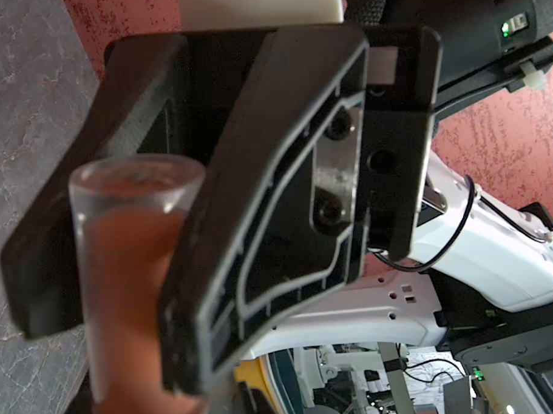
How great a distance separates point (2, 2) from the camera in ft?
1.287

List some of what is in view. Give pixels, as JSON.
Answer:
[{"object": "pinkish-brown lipstick", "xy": [126, 298]}]

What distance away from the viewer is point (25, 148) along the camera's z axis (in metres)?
0.385

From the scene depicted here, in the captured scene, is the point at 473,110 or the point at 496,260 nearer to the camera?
the point at 496,260

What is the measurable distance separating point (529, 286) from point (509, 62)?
23.3 centimetres

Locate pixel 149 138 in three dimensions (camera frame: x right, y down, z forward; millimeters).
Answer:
(-32, -16, 98)

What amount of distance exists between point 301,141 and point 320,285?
0.130ft

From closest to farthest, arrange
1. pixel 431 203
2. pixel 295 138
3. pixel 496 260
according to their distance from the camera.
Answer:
pixel 295 138 < pixel 431 203 < pixel 496 260

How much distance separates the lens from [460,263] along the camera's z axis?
0.350 meters

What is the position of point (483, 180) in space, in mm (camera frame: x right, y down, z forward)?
(308, -43, 749)

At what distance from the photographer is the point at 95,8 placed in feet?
1.956

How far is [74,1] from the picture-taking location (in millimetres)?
589

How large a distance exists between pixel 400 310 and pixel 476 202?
5.47 inches

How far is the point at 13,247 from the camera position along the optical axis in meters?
0.060

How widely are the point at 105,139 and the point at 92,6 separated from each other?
645 mm

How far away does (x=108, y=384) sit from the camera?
6.9 centimetres

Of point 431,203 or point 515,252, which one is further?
point 515,252

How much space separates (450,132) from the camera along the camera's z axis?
2.331ft
